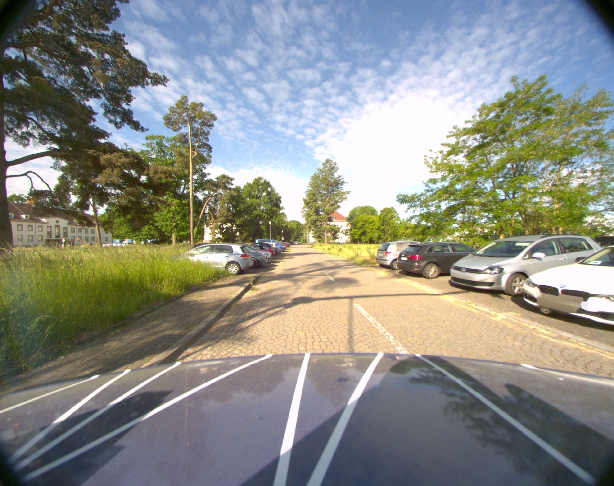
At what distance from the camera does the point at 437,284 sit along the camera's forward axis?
8.14m

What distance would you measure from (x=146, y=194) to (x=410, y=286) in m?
13.1

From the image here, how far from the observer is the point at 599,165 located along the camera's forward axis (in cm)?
1166

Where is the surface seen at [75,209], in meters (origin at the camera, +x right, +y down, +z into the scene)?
(-12.69, -1.95, 11.76)

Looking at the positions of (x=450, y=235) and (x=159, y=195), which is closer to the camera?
(x=159, y=195)

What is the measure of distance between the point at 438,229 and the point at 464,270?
693cm

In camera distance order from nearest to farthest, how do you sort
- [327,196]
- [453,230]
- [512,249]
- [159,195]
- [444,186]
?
[512,249] < [159,195] < [453,230] < [444,186] < [327,196]

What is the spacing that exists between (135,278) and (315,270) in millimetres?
8169

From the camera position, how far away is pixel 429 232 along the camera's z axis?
13140 millimetres

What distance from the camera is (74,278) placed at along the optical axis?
4.14 meters

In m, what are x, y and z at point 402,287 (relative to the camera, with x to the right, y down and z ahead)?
(3.43, 1.52, 7.88)

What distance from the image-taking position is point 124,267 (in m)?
5.32

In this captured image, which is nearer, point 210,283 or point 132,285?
point 132,285

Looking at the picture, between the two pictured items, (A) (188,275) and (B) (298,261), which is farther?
(B) (298,261)

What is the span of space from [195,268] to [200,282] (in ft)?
1.61

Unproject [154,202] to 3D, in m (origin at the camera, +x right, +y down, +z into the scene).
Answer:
(-7.15, -1.99, 10.03)

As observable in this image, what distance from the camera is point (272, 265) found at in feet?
49.7

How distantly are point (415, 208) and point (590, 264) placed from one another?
10.3 meters

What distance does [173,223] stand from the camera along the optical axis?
5212 centimetres

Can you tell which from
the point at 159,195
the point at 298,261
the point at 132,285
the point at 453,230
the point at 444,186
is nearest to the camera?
the point at 132,285

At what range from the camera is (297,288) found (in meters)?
7.55

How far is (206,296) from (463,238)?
1419 centimetres

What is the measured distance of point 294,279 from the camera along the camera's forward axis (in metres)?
9.42
